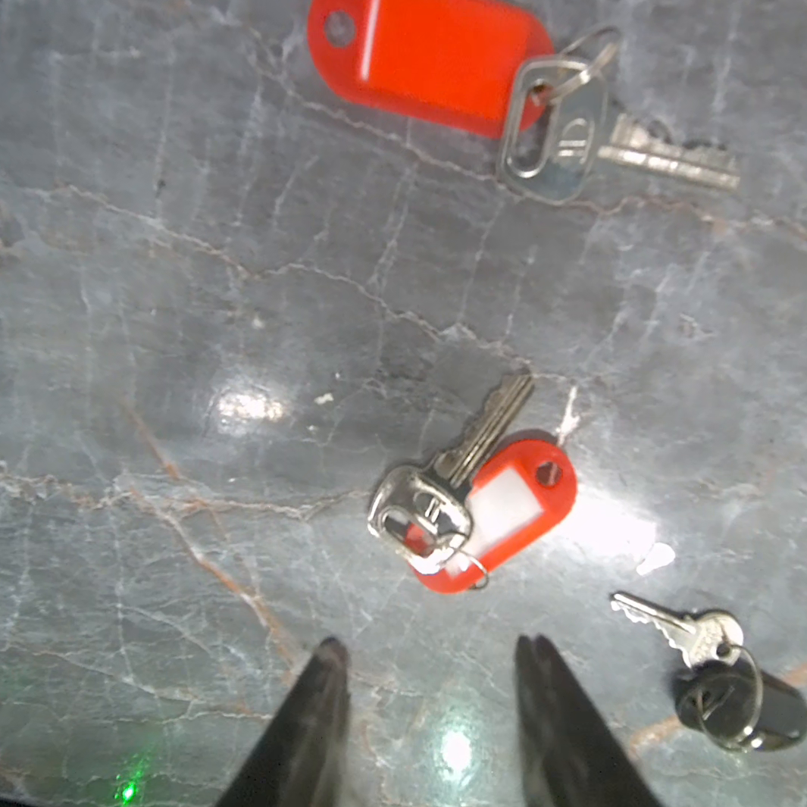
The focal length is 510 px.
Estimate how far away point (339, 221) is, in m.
0.109
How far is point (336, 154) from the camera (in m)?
0.105
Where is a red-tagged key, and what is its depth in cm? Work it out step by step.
Pixel: (417, 48)
Edge pixels: (308, 17), (514, 76)
Span in the image = √((514 - 308)² + (76 - 17)²) = 214 px
True span ≈ 4.1 cm
Distance from the camera = focal length · true span / span in the image = 510 · 4.1 / 214 = 9.8 cm
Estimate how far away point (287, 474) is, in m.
0.126
